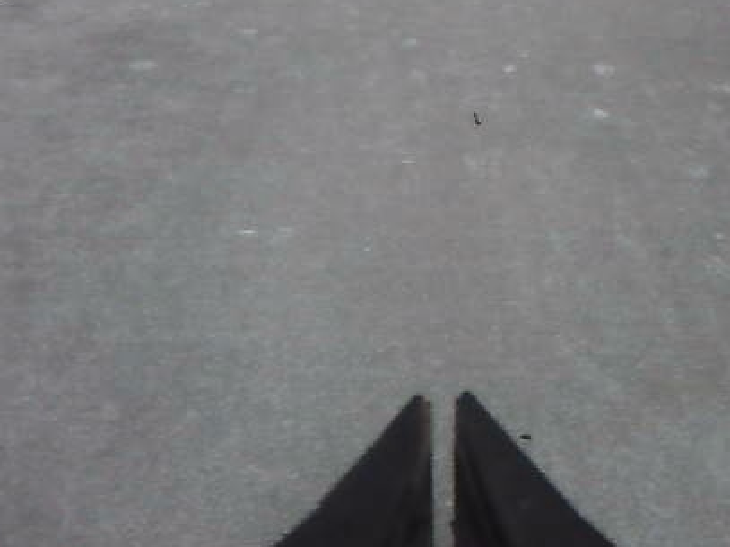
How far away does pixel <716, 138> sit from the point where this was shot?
~454 mm

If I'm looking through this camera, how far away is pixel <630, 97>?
~500 mm

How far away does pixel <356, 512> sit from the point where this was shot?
~89 mm

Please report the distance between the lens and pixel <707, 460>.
~266 mm

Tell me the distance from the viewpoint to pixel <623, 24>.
~609 mm

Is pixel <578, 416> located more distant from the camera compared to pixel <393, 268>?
no

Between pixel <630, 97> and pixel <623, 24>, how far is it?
~140 mm

